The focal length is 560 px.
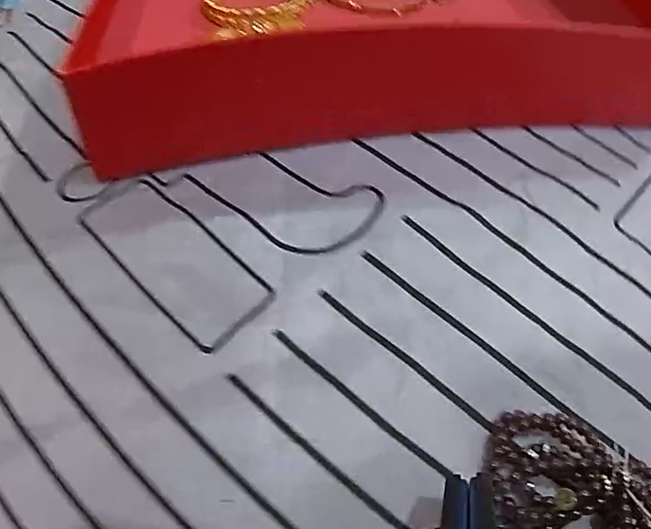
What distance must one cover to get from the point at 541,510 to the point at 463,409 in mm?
34

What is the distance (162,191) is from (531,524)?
0.158 meters

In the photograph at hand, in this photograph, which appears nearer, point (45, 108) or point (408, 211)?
point (408, 211)

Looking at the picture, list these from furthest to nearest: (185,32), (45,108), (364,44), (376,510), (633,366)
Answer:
(185,32), (45,108), (364,44), (633,366), (376,510)

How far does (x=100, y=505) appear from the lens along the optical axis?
130 millimetres

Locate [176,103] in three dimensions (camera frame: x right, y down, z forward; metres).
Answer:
(-0.051, -0.053, 0.176)

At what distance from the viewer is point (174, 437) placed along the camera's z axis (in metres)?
0.141

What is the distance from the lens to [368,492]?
0.131 metres

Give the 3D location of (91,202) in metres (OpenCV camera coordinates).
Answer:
(-0.086, -0.024, 0.191)

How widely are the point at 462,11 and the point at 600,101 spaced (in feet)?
0.347

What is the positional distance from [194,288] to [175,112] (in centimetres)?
5.9

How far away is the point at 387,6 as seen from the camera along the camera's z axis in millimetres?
271

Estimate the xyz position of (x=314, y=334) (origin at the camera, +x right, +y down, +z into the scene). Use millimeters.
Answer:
(-3, 19, 158)

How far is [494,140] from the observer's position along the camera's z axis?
0.206m

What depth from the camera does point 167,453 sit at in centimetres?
13.9

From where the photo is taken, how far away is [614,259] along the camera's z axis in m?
0.172

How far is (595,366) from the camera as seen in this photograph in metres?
0.149

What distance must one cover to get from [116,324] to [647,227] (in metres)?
0.184

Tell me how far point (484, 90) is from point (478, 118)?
0.045ft

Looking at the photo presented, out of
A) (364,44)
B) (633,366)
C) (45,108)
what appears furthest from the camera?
(45,108)

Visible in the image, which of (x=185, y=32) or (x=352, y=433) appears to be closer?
(x=352, y=433)

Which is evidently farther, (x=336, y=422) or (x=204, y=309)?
(x=204, y=309)

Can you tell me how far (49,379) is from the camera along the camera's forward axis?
0.152 metres
